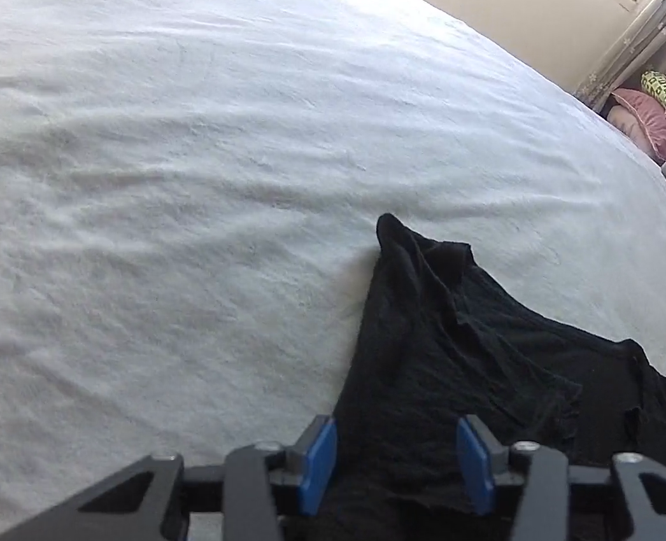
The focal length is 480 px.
Q1. Measure the straight-line distance from point (420, 540) to point (128, 507). (Unit: metres)
A1. Best guess: 0.126 metres.

Q2. Measure the straight-line distance from point (19, 77) to point (481, 453). (Unit: metres)
A2. Best guess: 0.347 metres.

Q3. Measure the straight-line distance from point (324, 117) to point (496, 316). (Unit: metres)
A3. Best guess: 0.209 metres.

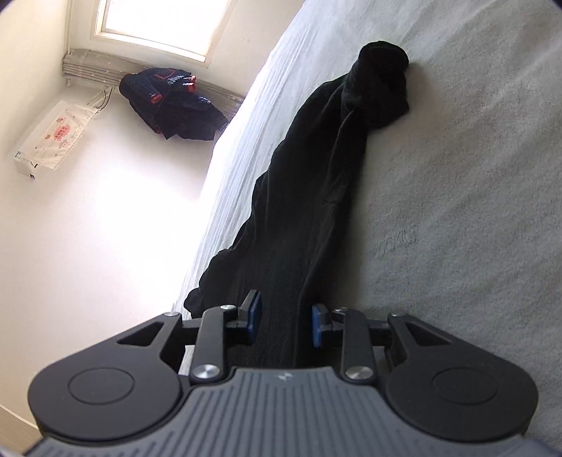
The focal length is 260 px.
Q4. Measure the straight-line distance from point (118, 258) to point (324, 249). (Unit: metres)
A4. Best guess: 1.969 metres.

Q5. Measure the straight-line distance from point (494, 290) to point (151, 73). (Unit: metres)
A5. Best guess: 2.735 metres.

Q6. Measure the straight-line distance from point (199, 46) to point (385, 424). (Unit: metres)
A6. Best guess: 2.749 metres.

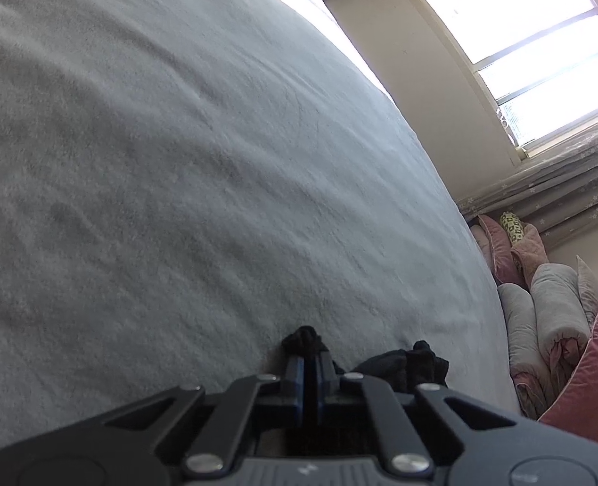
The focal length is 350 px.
Q7. Measure the straight-line distance from point (148, 366) to point (400, 160). (Unit: metres)
A7. Best guess: 0.584 metres.

Q8. Measure the straight-line distance from point (428, 141) to point (478, 227). (Unit: metres)
A8. Best guess: 0.628 metres.

Q9. Measure the straight-line distance from point (502, 332) to point (387, 225). (Unit: metres)
A9. Best guess: 0.736 metres.

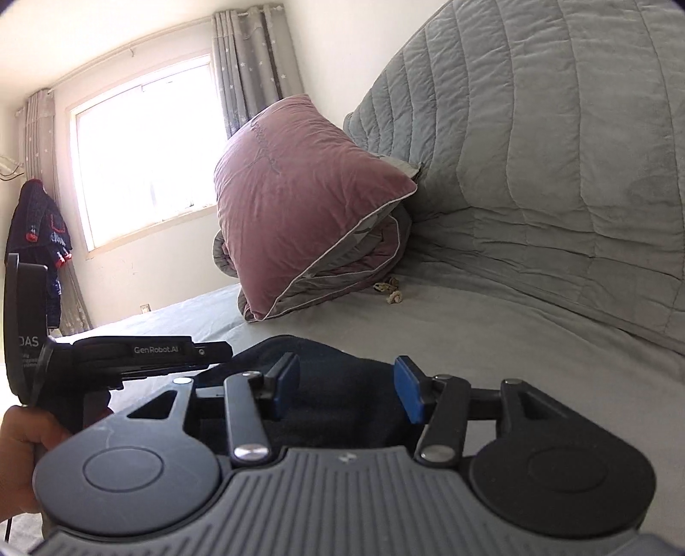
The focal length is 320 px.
Q10. Measure the straight-line distance from point (291, 50) to point (570, 297). (Unit: metres)
A10. Best guess: 2.611 metres.

Q11. Measure the straight-line distance from point (102, 219) to point (174, 301). (Unit: metres)
A11. Best guess: 0.976 metres.

Q12. Measure the straight-line distance from point (343, 232) to point (119, 227). (Unit: metres)
A12. Best guess: 2.433 metres.

